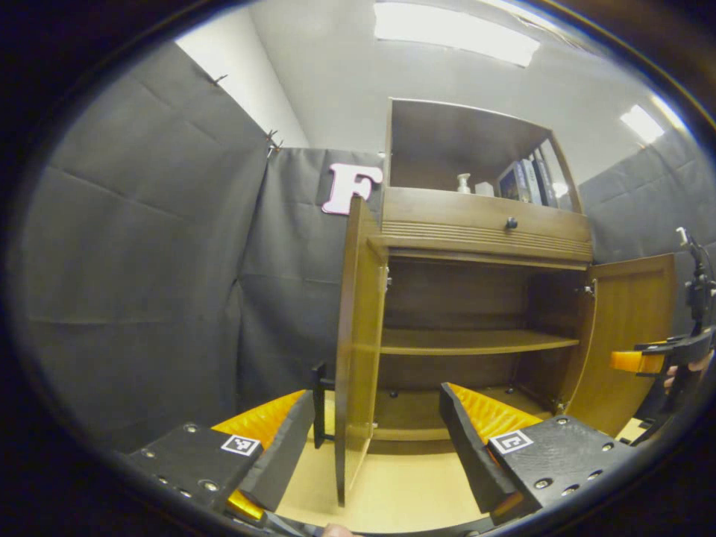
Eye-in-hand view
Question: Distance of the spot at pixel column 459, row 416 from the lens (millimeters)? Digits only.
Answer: 101

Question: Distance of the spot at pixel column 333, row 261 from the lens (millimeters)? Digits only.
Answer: 1221

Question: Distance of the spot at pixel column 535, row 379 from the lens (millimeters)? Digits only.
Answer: 597

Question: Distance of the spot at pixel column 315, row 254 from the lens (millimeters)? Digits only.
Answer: 1218

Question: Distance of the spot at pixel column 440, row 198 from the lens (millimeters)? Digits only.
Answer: 529

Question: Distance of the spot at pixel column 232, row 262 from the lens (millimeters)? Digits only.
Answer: 1072

